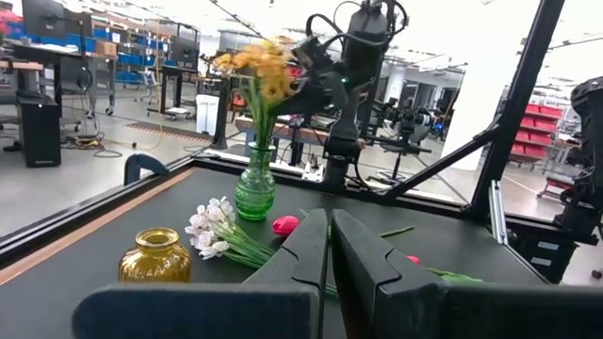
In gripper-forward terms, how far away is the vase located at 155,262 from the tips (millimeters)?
127 mm
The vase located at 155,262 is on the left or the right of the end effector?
left
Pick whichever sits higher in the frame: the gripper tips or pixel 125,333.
the gripper tips
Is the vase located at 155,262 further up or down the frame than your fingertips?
down
